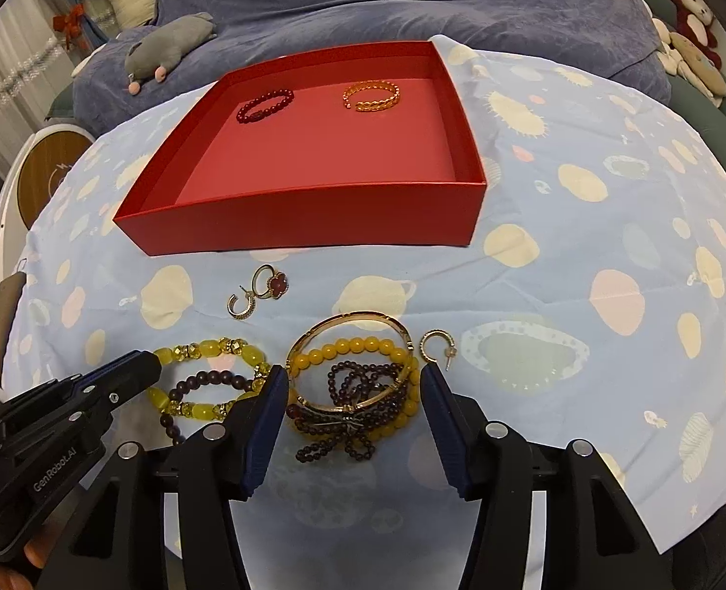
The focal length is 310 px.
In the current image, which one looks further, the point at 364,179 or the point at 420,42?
the point at 420,42

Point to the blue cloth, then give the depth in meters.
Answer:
(574, 270), 0.154 meters

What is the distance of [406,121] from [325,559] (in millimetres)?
310

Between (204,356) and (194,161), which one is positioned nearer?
(204,356)

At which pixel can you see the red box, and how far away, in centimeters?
[302,220], 16.1 centimeters

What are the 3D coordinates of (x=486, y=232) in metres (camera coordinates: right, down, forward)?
(0.075, -0.038, 0.172)

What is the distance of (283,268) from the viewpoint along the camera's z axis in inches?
7.07

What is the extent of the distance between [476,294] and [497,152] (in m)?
0.123

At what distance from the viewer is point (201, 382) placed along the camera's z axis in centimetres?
15.1

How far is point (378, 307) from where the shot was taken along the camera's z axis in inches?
6.31

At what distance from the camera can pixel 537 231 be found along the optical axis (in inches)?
6.64

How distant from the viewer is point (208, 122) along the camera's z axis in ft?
0.846

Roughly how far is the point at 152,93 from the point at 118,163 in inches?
28.45

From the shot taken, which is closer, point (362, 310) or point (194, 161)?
point (362, 310)

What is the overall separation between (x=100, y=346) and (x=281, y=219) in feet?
0.602

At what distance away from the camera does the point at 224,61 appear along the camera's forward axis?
0.661 m

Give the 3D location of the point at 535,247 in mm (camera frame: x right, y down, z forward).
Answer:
(105, -29, 164)

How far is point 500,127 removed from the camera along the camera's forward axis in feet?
0.684

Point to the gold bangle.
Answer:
(352, 317)

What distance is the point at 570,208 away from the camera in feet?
0.572
